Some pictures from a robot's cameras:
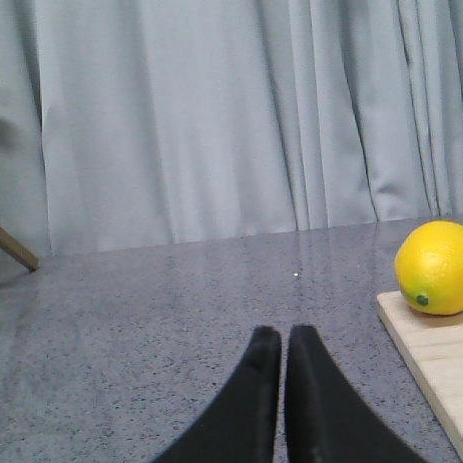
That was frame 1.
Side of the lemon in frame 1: right.
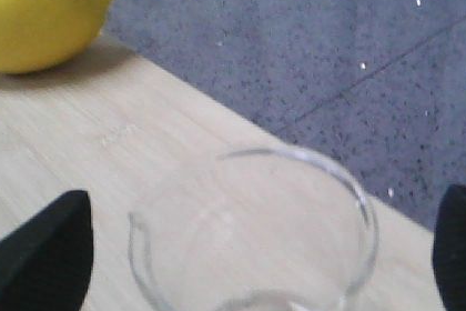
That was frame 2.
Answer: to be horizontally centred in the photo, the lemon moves right.
